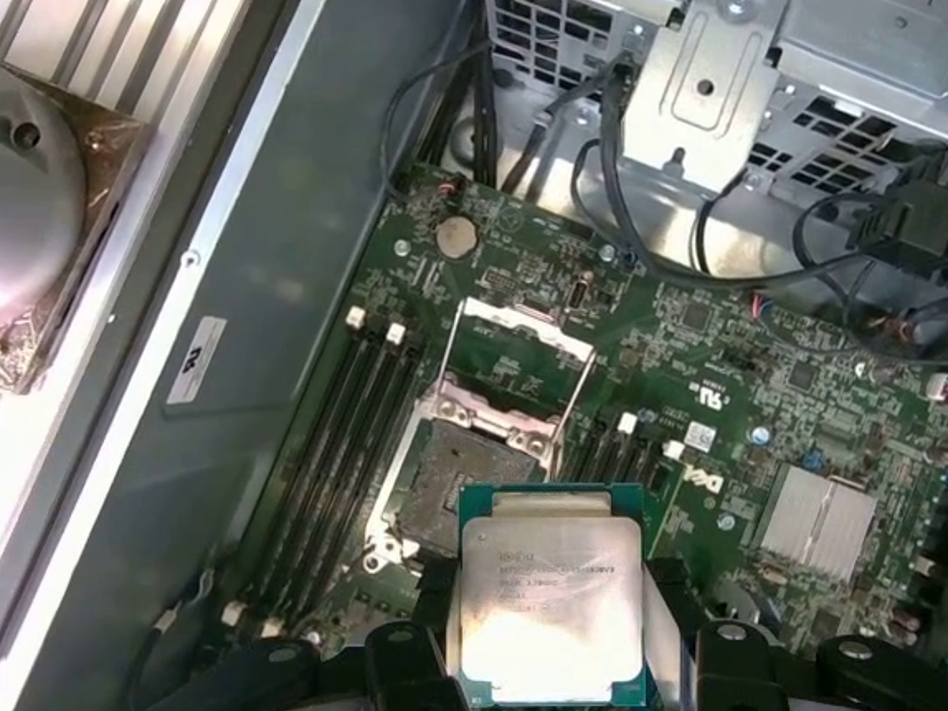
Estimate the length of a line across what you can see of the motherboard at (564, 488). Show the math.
Actual size ≈ 30.8 cm
Edge pixels: (309, 386), (916, 629)
Apparent size = √((916 - 309)² + (629 - 386)²) = 654 px
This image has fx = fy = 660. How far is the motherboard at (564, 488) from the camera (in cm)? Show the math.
Depth = focal length · actual size / apparent size = 660 · 30.8 / 654 = 31.1 cm
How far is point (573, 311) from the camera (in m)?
0.319
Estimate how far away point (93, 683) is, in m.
0.234
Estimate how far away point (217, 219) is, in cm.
17.5
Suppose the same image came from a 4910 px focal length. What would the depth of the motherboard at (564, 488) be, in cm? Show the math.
Depth = focal length · actual size / apparent size = 4910 · 30.8 / 654 = 231.2 cm
